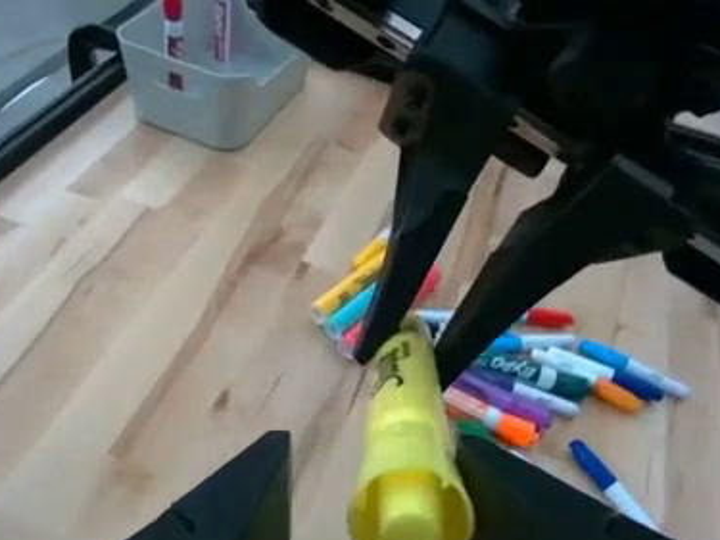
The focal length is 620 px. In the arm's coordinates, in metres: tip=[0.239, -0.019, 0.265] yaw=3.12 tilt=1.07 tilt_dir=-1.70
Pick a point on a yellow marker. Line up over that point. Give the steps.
Yellow marker: at (411, 508)
Going straight down, the gripper lands at: (374, 460)
Gap right in the image ≈ 0.000 m
Gap up in the image ≈ -0.017 m
Image right, in the arm's axes = (cos(yaw), sin(yaw)) = (cos(3.12), sin(3.12)) = (-1.000, 0.022)
Image up, in the arm's axes = (-sin(yaw), cos(yaw)) = (-0.022, -1.000)
Move = gap right · image right + gap up · image up = 0.000 · (-1.000, 0.022) + (-0.017) · (-0.022, -1.000) = (0.000, 0.017) m
Goal = tip + move = (0.239, -0.019) + (0.000, 0.017) = (0.239, -0.002) m
Distance to move = √(0.000² + 0.017²) = 0.017 m
Lined up before the move (within 0.02 m)? 0.017 < 0.02, so yes
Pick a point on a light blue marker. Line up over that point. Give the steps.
Light blue marker: at (600, 352)
Going straight down, the gripper lands at: (374, 460)
Gap right in the image ≈ 0.258 m
Gap up in the image ≈ 0.258 m
Image right, in the arm's axes = (cos(yaw), sin(yaw)) = (cos(3.12), sin(3.12)) = (-1.000, 0.022)
Image up, in the arm's axes = (-sin(yaw), cos(yaw)) = (-0.022, -1.000)
Move = gap right · image right + gap up · image up = 0.258 · (-1.000, 0.022) + 0.258 · (-0.022, -1.000) = (-0.264, -0.252) m
Goal = tip + move = (0.239, -0.019) + (-0.264, -0.252) = (-0.025, -0.271) m
Distance to move = √((-0.264)² + (-0.252)²) = 0.365 m
Lined up before the move (within 0.02 m)? 0.365 ≥ 0.02, so no
